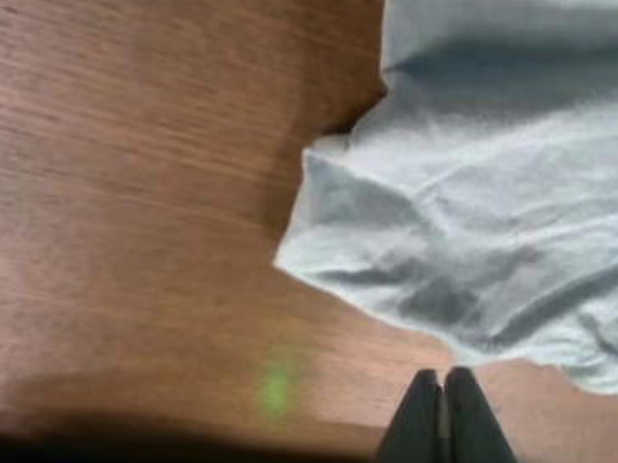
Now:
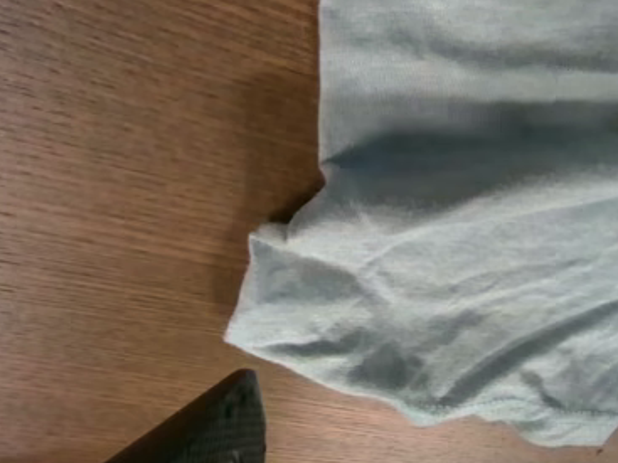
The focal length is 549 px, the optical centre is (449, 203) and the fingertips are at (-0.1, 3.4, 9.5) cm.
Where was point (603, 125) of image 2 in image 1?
out of view
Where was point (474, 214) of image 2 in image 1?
[550, 131]
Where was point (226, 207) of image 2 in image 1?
[279, 120]
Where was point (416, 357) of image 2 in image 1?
[470, 293]
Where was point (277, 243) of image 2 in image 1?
[336, 155]
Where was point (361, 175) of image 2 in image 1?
[425, 86]
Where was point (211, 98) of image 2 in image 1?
out of view
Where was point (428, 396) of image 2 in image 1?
[481, 334]
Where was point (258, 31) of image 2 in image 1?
out of view
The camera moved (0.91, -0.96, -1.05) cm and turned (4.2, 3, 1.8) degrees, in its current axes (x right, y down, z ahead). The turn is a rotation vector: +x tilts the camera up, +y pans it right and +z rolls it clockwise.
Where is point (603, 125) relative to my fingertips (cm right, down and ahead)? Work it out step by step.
Match in image 1: out of view, so can't triangulate
Depth by eye ≈ 13.8 cm
Right of the camera = (x - centre x) * depth / focal length = (603 - 449) * 13.8 / 549 = 3.9 cm
Down from the camera = (y - centre y) * depth / focal length = (125 - 203) * 13.8 / 549 = -2.0 cm
From the fingertips = (right, down, depth) - fingertips = (3.9, -2.0, 13.8) - (-0.1, 3.4, 9.5) = (4.0, -5.4, 4.3) cm
Between the fingers? no
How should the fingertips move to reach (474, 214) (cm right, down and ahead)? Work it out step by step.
Match in image 1: (550, 131)
Lens distortion: small
Corrected for the turn = (550, 131) rotated by (-4.2, -3, -1.8) degrees = (518, 169)
Parallax in y = 169 - 214 = -45 px
Pixels from centre = 169 - 203 = -34 px
Depth = (focal length * move down - pixels from centre * move ahead) / parallax = (549 * (-0.96) - (-34) * (-1.05)) / (-45) = (-527.04 - 35.7) / (-45) = -562.74 / (-45) = 12.5 cm
Right of the camera = (x - centre x) * depth / focal length = (474 - 449) * 12.5 / 549 = 0.6 cm
Down from the camera = (y - centre y) * depth / focal length = (214 - 203) * 12.5 / 549 = 0.3 cm
From the fingertips = (right, down, depth) - fingertips = (0.6, 0.3, 12.5) - (-0.1, 3.4, 9.5) = (0.7, -3.1, 3.0) cm
Between the fingers? no
